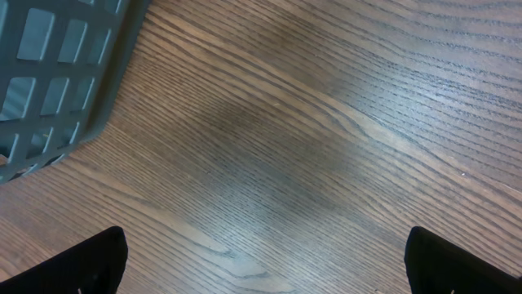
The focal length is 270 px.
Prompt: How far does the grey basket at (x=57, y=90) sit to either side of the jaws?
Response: Left: 13.3 cm

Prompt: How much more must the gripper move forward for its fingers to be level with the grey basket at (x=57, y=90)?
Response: Approximately 9.8 cm

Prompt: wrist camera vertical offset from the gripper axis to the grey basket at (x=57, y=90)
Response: Up: 3.1 cm

